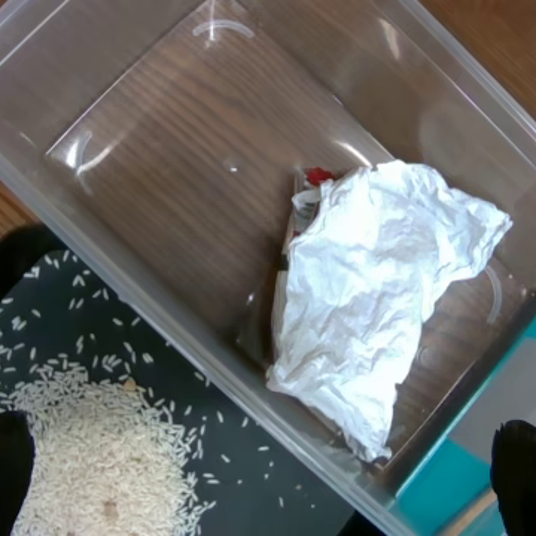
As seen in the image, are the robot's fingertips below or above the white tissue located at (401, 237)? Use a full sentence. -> The robot's fingertips appear below the white tissue located at (401, 237) in the image.
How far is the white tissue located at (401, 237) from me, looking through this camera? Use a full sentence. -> From the viewpoint of this photo, the white tissue is 27.6 cm away.
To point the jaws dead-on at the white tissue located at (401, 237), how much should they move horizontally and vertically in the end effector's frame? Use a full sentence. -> The sideways and vertical offset from the gripper's axis to the white tissue located at (401, 237) is 7.8 cm to the right and 3.3 cm down.
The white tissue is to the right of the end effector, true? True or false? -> True
